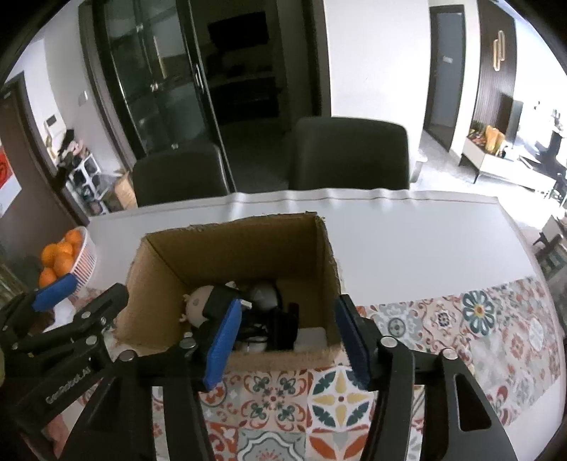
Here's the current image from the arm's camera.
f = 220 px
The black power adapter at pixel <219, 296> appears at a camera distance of 28 cm.
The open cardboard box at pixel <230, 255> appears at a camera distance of 29 cm.
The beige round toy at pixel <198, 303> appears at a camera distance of 29 cm.
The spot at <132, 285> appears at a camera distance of 21 cm.
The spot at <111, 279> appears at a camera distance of 40 cm.
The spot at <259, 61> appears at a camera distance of 198 cm.
